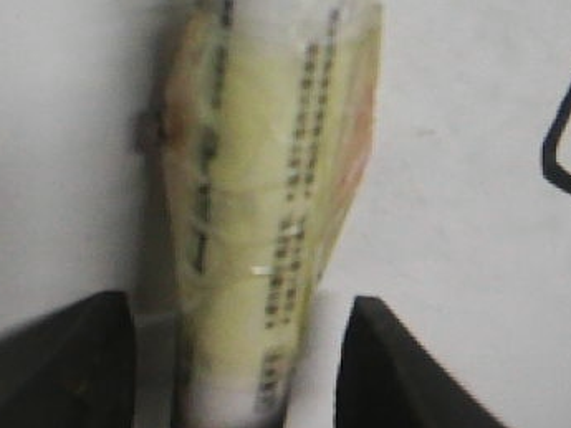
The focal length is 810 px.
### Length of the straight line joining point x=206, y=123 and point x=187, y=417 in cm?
approx. 4.2cm

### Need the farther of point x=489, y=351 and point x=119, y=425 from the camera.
point x=489, y=351

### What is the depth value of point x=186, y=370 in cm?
approx. 11.1cm

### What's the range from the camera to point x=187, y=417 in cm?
approx. 11.3cm

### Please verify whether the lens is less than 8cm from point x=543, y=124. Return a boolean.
false

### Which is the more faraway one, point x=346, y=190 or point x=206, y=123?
point x=346, y=190

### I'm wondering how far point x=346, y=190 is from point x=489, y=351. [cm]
approx. 5.6cm

